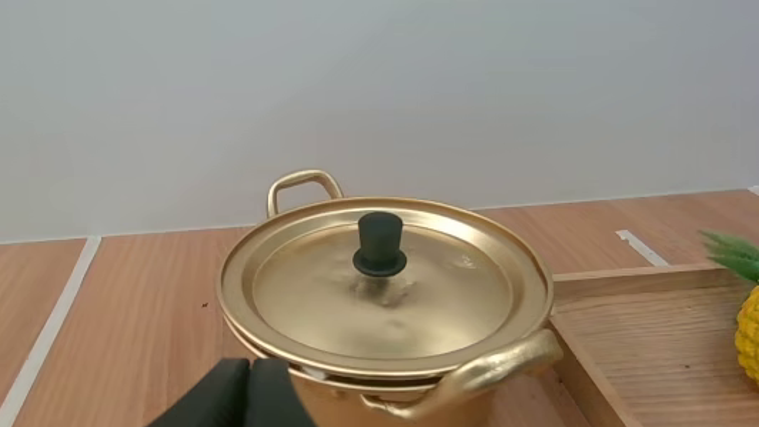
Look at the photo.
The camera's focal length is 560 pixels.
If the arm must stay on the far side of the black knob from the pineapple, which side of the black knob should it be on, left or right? left
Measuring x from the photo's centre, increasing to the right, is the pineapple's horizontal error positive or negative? positive
